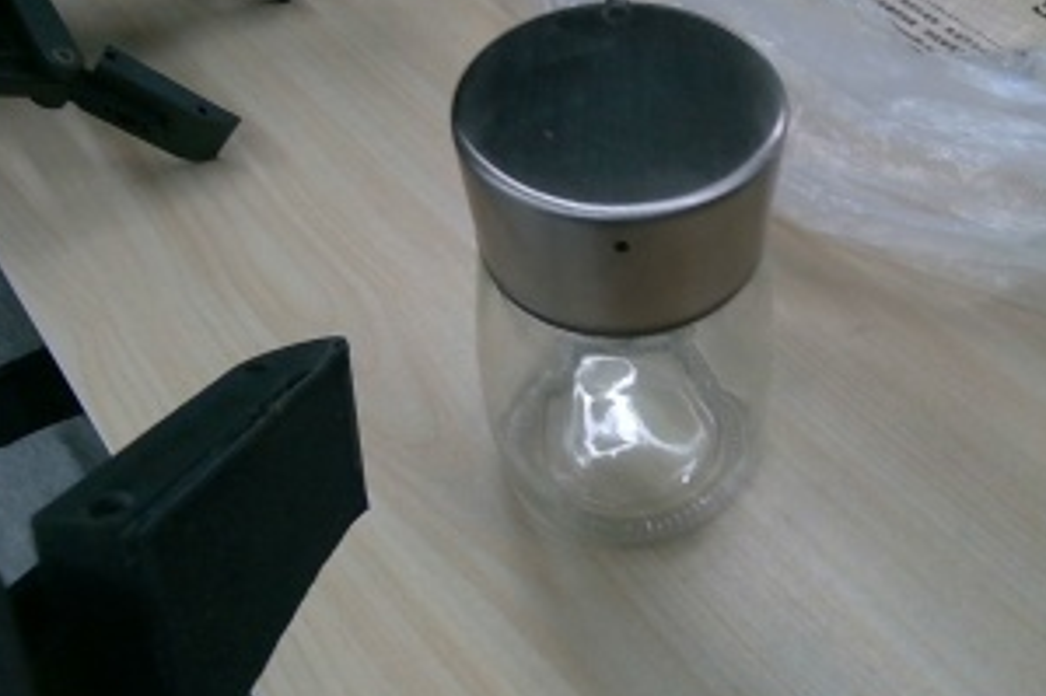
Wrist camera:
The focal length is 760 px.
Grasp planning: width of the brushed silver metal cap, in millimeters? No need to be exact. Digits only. 46
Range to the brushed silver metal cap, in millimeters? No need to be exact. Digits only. 113
